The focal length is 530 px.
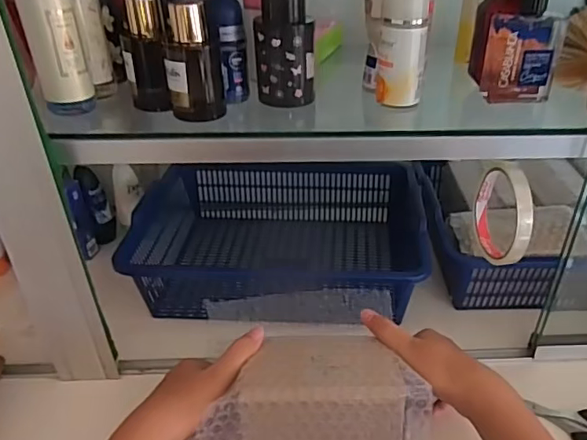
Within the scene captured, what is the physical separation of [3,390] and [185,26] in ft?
1.31

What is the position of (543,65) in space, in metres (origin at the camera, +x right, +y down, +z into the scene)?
(0.222, -0.135, 0.471)

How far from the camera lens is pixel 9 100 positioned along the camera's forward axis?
0.40 metres

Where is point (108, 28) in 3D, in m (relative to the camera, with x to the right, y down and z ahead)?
(-0.169, -0.173, 0.522)

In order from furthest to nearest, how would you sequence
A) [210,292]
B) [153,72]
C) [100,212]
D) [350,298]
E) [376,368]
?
[100,212] > [210,292] > [350,298] > [153,72] > [376,368]

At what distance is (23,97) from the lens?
1.314 ft

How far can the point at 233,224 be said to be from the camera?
0.80 meters

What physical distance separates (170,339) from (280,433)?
21.7 cm

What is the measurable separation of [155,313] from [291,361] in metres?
0.24

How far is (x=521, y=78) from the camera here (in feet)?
1.57

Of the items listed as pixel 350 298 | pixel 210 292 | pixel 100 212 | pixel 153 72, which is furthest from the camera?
pixel 100 212

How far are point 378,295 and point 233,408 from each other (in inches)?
8.49

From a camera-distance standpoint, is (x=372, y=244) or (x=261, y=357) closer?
(x=261, y=357)

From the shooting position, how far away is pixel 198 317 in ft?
2.05

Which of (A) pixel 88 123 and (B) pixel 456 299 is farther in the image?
(B) pixel 456 299

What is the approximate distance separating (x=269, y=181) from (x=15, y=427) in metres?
0.44

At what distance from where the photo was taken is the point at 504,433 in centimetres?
38.1

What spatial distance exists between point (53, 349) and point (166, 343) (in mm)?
109

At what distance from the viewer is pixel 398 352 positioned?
446 millimetres

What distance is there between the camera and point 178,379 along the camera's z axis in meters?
0.44

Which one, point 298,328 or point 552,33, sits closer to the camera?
point 552,33

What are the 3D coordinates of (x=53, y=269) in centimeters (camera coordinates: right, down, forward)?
(-20.5, 4.5, 47.2)

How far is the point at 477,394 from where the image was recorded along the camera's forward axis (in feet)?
1.30
